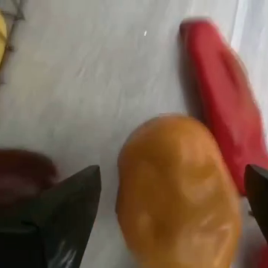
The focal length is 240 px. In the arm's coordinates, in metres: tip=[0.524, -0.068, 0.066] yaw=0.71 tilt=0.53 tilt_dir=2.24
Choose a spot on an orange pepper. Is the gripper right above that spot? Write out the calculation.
Orange pepper: pixel (177, 194)
Spot straight below the gripper: (172, 176)
Gap right in the picture ≈ 0.003 m
Gap up in the picture ≈ -0.008 m
Picture right, in the arm's axes = (cos(yaw), sin(yaw)) = (cos(0.71), sin(0.71)) = (0.758, 0.652)
Picture up, in the arm's axes = (-sin(yaw), cos(yaw)) = (-0.652, 0.758)
Move = gap right · picture right + gap up · picture up = 0.003 · (0.758, 0.652) + (-0.008) · (-0.652, 0.758) = (0.007, -0.004) m
New position = tip + move = (0.524, -0.068) + (0.007, -0.004) = (0.531, -0.072) m
Distance to move = √(0.007² + (-0.004)²) = 0.008 m
Lined up (within 0.02 m)? 0.008 < 0.02, so yes
